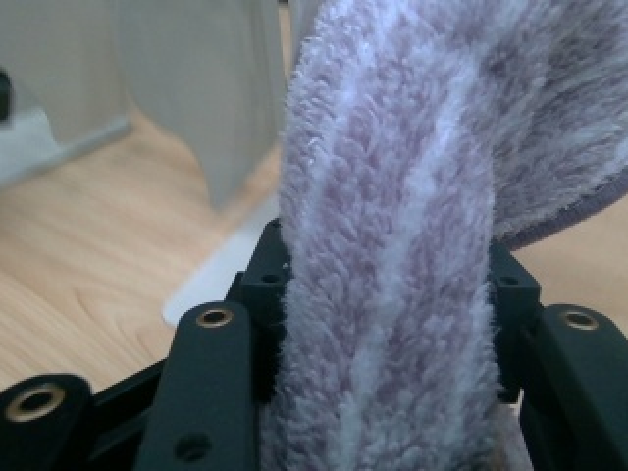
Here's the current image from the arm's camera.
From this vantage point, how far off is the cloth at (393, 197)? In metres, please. 0.067
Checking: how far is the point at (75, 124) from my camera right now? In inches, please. 11.9
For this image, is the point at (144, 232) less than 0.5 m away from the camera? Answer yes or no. Yes.
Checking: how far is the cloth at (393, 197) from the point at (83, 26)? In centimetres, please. 28.4
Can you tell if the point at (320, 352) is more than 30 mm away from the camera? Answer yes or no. Yes.
